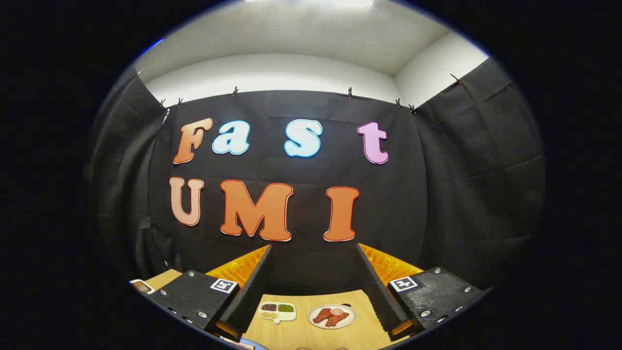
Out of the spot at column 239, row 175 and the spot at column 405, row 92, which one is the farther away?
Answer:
The spot at column 405, row 92.
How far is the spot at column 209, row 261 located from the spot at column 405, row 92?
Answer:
2358 millimetres.
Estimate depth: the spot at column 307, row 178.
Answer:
726 millimetres.
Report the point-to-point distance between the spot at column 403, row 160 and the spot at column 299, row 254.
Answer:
767 millimetres.
